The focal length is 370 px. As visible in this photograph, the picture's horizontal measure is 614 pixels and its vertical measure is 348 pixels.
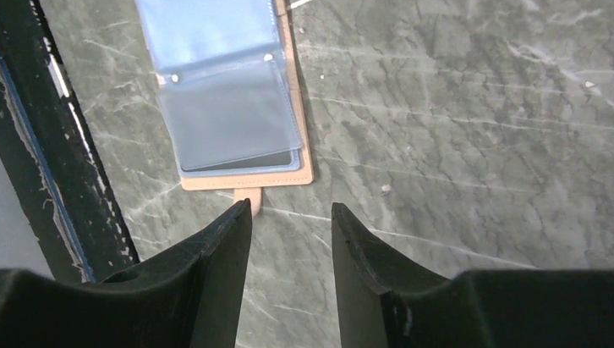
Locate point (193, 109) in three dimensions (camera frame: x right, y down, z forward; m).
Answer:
(-0.076, -0.043, 0.244)

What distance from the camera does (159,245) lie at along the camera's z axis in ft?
0.994

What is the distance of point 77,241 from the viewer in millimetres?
339

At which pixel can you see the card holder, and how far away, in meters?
(222, 89), 0.231 meters

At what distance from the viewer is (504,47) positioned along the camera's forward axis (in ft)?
0.578

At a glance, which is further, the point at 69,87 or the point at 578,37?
the point at 69,87

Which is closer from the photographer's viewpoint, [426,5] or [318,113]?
[426,5]

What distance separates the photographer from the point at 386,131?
0.684ft

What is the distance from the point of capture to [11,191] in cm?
35.2

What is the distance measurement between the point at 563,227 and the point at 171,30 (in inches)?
9.98

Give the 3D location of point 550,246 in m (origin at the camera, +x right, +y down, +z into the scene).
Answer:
(0.128, 0.038, 0.195)

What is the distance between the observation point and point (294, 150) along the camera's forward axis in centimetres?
22.6

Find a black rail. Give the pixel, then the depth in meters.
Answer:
(31,131), 0.318 meters

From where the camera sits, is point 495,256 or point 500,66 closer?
point 500,66

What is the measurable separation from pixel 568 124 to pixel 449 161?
0.057 m

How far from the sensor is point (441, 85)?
192mm

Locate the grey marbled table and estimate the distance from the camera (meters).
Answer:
(488,131), 0.190 meters

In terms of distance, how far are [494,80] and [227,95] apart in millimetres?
152

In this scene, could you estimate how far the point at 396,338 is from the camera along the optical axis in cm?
5.4

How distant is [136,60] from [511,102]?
0.792ft
